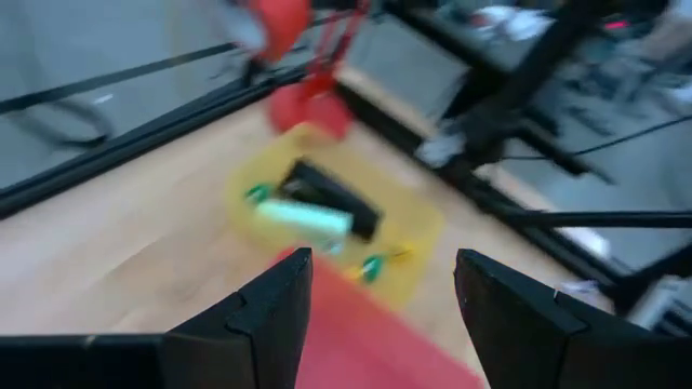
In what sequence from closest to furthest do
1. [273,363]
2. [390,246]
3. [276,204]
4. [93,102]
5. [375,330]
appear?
[273,363]
[375,330]
[276,204]
[390,246]
[93,102]

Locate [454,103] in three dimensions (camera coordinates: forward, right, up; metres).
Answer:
(0.835, 0.253, 0.227)

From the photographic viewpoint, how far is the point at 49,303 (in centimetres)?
31.6

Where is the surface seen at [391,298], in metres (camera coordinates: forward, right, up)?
(0.449, 0.055, -0.129)

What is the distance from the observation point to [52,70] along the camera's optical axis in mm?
1602

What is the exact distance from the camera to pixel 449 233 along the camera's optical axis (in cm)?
58.2

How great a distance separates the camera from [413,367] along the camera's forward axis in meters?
0.390

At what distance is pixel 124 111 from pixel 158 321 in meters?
1.611

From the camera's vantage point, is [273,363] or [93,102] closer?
[273,363]

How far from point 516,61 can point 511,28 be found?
0.553ft

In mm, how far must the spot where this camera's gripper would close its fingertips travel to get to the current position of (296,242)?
292

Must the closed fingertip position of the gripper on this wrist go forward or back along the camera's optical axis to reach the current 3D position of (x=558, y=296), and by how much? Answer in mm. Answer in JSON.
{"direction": "back", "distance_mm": 37}

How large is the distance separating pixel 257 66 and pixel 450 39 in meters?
0.494

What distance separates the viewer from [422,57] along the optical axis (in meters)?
2.989

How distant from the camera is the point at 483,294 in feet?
0.286

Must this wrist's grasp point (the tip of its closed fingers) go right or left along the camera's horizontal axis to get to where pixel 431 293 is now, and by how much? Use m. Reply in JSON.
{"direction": "right", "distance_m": 0.106}

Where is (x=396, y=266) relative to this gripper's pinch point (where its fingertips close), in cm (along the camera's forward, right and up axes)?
(37.5, 5.6, -7.5)

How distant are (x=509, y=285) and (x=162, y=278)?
0.376m

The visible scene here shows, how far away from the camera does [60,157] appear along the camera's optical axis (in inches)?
52.14

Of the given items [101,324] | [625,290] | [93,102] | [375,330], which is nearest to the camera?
[101,324]

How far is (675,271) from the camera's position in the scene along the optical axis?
0.550 meters

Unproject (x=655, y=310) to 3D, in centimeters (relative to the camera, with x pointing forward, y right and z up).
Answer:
(55.5, 49.1, -18.0)

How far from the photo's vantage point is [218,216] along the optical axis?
0.440 m

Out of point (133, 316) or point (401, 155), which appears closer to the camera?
point (133, 316)

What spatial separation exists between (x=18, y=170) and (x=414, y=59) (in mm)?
2687

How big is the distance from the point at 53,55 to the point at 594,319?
228.2cm

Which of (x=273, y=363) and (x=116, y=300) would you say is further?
(x=116, y=300)
